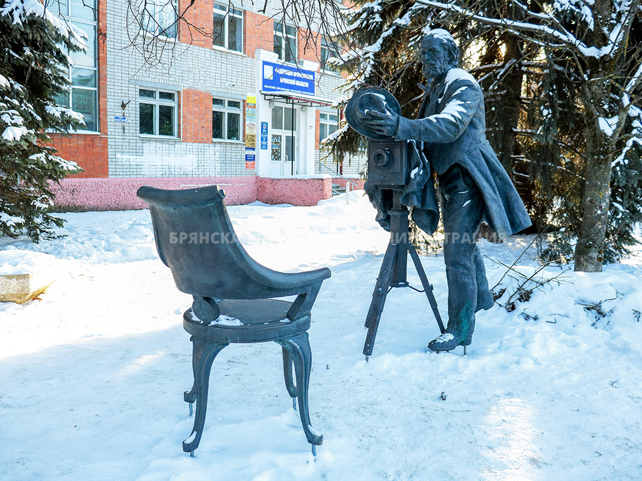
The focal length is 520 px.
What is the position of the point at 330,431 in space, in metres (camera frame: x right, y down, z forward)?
(0.04, 0.91, 2.46)

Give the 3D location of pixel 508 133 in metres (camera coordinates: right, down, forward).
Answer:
(2.54, -1.44, 7.03)

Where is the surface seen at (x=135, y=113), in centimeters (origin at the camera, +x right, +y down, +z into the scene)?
(-520, -354, 1439)

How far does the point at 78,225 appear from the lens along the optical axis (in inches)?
397

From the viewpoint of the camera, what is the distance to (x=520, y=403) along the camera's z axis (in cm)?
279

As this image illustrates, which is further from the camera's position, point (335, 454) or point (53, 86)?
point (53, 86)

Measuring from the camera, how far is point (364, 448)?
232 cm

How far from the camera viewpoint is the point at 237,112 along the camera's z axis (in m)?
17.1

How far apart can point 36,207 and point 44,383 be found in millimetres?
5234

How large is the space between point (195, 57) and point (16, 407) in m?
14.7

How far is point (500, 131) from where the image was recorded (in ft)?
22.6

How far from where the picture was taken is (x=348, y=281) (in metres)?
5.64

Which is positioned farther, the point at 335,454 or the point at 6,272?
the point at 6,272

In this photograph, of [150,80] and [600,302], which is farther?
[150,80]

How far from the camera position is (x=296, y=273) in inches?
86.4

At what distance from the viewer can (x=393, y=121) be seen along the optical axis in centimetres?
289

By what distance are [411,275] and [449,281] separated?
2.02 meters

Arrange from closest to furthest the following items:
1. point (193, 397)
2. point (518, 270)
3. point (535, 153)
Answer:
point (193, 397) → point (518, 270) → point (535, 153)

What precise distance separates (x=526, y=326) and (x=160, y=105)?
13.7m

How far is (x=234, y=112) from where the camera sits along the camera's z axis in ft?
55.8

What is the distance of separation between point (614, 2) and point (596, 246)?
280 centimetres

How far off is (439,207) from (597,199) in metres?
3.55

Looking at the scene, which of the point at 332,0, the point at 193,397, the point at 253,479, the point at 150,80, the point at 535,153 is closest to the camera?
the point at 253,479
